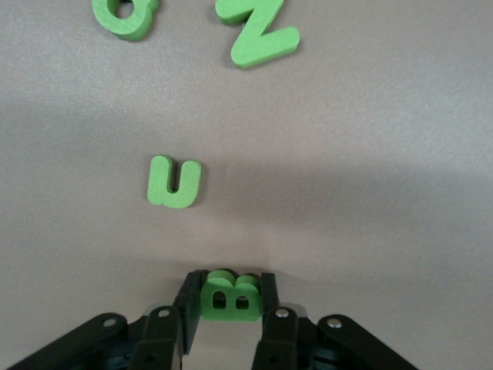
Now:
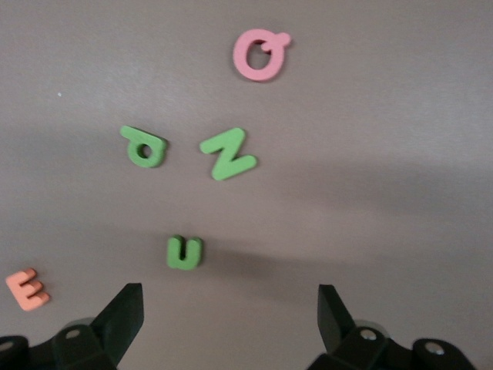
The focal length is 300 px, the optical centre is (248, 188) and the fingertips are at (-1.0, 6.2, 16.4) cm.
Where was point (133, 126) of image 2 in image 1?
out of view
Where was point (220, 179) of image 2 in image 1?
[243, 66]
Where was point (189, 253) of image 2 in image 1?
[182, 184]
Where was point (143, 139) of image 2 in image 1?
out of view
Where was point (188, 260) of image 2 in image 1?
[181, 194]
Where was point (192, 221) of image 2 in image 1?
[191, 136]
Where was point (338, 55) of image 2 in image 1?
out of view
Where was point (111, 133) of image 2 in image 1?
out of view
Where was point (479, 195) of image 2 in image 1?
out of view
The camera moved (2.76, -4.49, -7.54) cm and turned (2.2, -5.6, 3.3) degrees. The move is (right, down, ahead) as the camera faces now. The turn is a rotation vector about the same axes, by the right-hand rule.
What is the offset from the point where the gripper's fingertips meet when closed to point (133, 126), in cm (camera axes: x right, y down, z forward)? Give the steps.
Same point in image 1: out of view, so can't triangulate
Estimated depth ≈ 21.8 cm
Right of the camera = (x - centre x) * depth / focal length = (133 - 248) * 21.8 / 300 = -8.4 cm
Down from the camera = (y - centre y) * depth / focal length = (126 - 188) * 21.8 / 300 = -4.5 cm
From the fingertips = (right, down, depth) - fingertips = (-8.4, -4.5, 21.8) - (-1.0, 6.2, 16.4) = (-7.4, -10.7, 5.4) cm
Between the fingers? no
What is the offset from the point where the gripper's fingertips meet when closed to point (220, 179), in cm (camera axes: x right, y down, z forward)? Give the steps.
Same point in image 1: (243, 66)
Lens distortion: small
With the camera's turn undone = (243, 66) rotated by (-2.2, 5.6, -3.3) degrees = (266, 79)
Parallax in y = 79 - 179 = -100 px
Pixels from centre = 79 - 188 = -109 px
Depth = (focal length * move down - pixels from centre * move ahead) / parallax = (300 * (-4.49) - (-109) * (-7.54)) / (-100) = (-1347 - 821.86) / (-100) = -2168.86 / (-100) = 21.7 cm
Right of the camera = (x - centre x) * depth / focal length = (220 - 248) * 21.7 / 300 = -2.0 cm
Down from the camera = (y - centre y) * depth / focal length = (179 - 188) * 21.7 / 300 = -0.7 cm
From the fingertips = (right, down, depth) - fingertips = (-2.0, -0.7, 21.7) - (-1.0, 6.2, 16.4) = (-1.0, -6.9, 5.3) cm
Between the fingers? no
